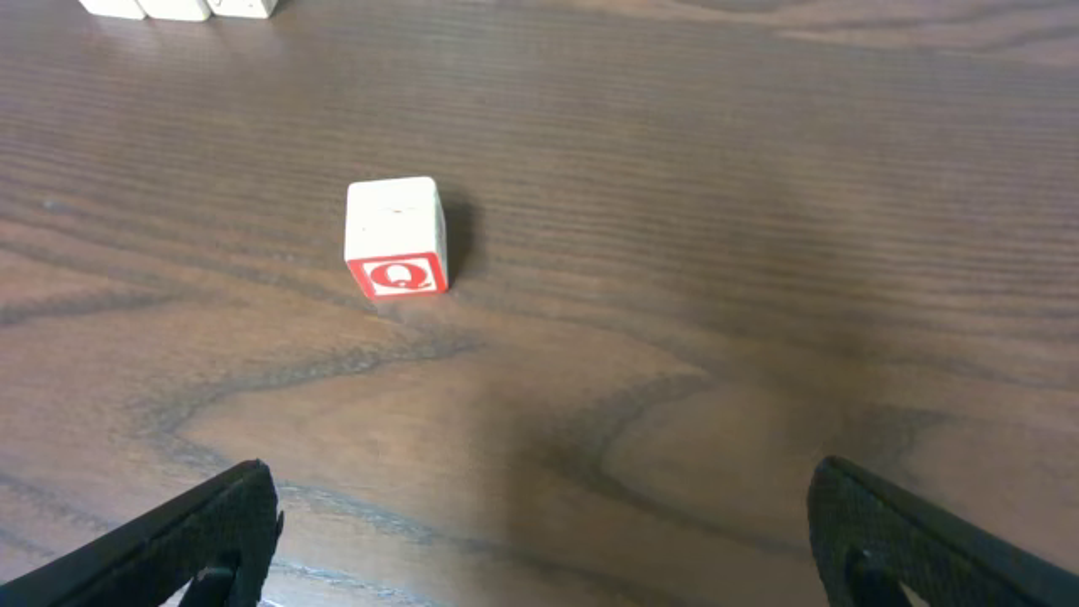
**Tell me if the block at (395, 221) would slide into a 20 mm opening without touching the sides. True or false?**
false

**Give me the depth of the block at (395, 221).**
Estimated at 0.180 m.

